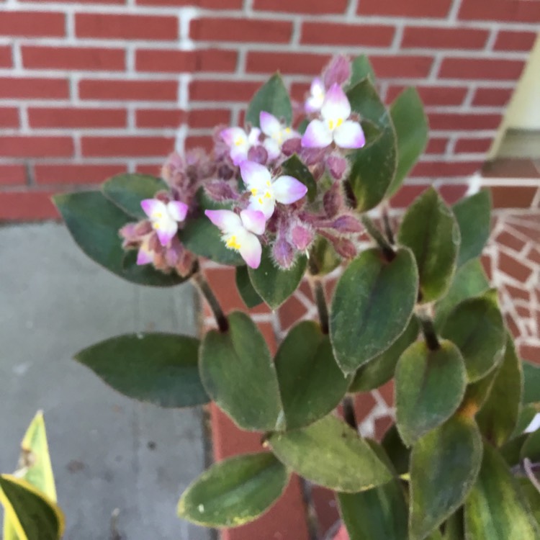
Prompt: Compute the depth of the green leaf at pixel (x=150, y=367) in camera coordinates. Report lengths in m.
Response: Roughly 0.377 m.

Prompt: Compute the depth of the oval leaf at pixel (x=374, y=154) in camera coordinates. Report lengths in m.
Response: Roughly 0.345 m.

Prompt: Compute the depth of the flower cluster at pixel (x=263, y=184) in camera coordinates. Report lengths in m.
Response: Roughly 0.296 m.

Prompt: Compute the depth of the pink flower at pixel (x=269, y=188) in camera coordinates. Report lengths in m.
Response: Roughly 0.295 m.

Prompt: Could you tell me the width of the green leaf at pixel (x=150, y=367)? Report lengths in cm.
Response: Around 2.6 cm across.

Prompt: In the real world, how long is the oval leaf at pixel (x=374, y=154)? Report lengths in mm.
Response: Around 44 mm, longest side.

